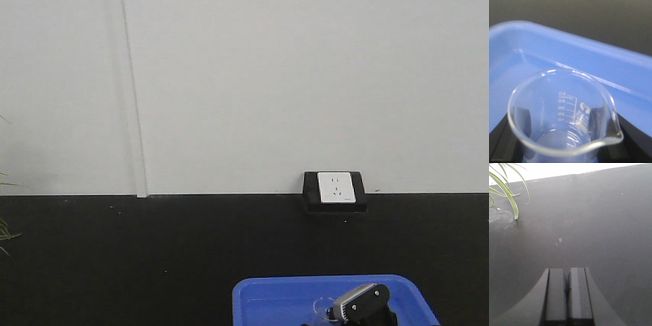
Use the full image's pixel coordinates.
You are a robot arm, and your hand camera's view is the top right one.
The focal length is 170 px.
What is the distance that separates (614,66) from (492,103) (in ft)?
0.415

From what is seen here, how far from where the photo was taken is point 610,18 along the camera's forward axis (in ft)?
1.022

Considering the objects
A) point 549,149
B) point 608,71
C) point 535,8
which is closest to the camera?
point 549,149

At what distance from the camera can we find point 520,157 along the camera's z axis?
81 mm

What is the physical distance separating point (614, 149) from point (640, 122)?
0.291 ft

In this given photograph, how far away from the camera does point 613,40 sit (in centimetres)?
26.5

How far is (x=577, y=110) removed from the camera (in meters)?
0.124

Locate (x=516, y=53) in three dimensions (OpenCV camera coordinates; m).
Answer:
(-0.069, -0.036, 0.210)

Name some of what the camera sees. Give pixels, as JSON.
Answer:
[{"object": "small clear beaker", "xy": [564, 112]}]

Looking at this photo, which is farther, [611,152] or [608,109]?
[608,109]

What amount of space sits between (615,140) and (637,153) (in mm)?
12

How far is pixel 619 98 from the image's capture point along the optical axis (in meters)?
0.176

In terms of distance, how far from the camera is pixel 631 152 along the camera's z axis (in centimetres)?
7.8

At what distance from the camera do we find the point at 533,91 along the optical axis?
4.46 inches

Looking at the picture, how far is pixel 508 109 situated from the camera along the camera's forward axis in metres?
0.089

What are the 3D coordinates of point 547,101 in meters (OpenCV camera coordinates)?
(-0.016, 0.015, 0.122)

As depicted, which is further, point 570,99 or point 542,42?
point 542,42

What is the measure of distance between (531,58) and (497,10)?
200 millimetres
